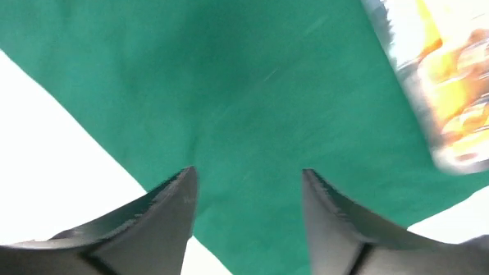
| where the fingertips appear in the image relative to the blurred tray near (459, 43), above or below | below |
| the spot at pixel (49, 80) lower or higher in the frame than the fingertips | higher |
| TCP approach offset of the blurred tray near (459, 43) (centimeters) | 11.3 |
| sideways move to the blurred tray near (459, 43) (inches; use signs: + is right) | +5.6 |
